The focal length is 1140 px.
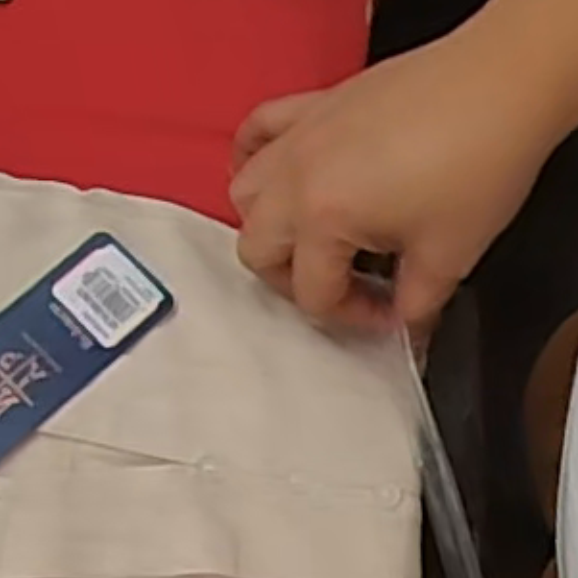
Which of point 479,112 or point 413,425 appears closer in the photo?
point 479,112

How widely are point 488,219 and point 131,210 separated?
0.15 m

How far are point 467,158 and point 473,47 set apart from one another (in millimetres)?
40

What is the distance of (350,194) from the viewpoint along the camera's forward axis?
0.43m

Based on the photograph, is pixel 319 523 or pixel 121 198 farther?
pixel 121 198

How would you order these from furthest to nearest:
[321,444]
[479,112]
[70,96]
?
1. [70,96]
2. [321,444]
3. [479,112]

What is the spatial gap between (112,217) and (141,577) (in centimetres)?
15.3

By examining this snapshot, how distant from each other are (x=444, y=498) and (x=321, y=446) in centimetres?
5.2

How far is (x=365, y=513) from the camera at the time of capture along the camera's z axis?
44.5 cm

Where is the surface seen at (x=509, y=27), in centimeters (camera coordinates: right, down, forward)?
(7.7, -9.1, 41.0)

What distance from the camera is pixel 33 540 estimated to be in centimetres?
42.5

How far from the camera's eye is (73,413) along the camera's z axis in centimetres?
44.4

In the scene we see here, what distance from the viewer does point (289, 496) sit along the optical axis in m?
0.44

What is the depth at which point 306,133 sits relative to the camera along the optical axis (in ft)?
1.51

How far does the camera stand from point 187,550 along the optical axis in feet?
1.41

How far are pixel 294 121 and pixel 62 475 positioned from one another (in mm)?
171

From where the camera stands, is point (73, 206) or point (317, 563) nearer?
point (317, 563)

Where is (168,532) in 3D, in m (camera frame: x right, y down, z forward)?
(-0.046, 0.093, 0.431)

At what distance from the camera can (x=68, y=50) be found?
0.54 meters

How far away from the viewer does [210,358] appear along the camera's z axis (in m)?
0.46

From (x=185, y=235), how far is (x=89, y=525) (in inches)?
5.27

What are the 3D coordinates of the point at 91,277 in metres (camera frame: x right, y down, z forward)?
(-0.081, -0.005, 0.466)

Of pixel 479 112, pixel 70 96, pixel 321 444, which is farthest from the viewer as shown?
pixel 70 96
